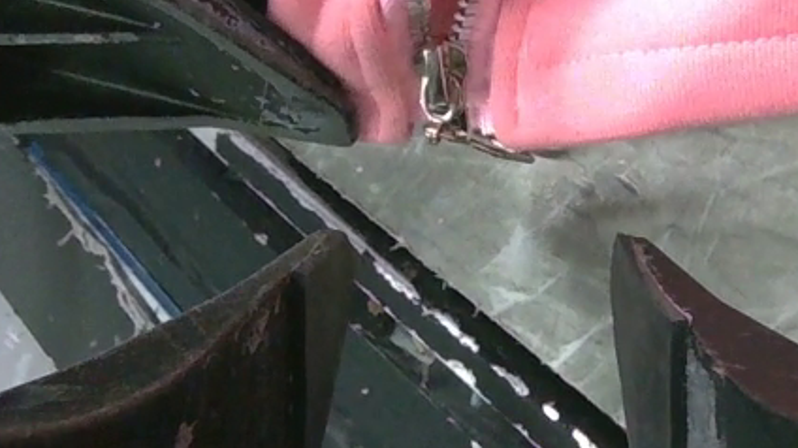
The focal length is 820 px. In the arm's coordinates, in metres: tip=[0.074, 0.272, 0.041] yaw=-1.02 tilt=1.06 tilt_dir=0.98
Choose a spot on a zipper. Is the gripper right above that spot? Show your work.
Zipper: at (446, 23)
Going straight down, the gripper lands at: (571, 243)
Error right in the image ~ 0.004 m
Error up in the image ~ 0.040 m
Image right, in the arm's axes = (cos(yaw), sin(yaw)) = (cos(-1.02), sin(-1.02)) = (0.523, -0.852)
Image up, in the arm's axes = (-sin(yaw), cos(yaw)) = (0.852, 0.523)
Move = error right * image right + error up * image up = 0.004 * (0.523, -0.852) + 0.040 * (0.852, 0.523) = (0.036, 0.018) m
Target = tip + move = (0.074, 0.272) + (0.036, 0.018) = (0.110, 0.290) m
Length of the move = sqrt(0.036**2 + 0.018**2) = 0.040 m
Lined up (within 0.02 m)? 0.040 >= 0.02, so no
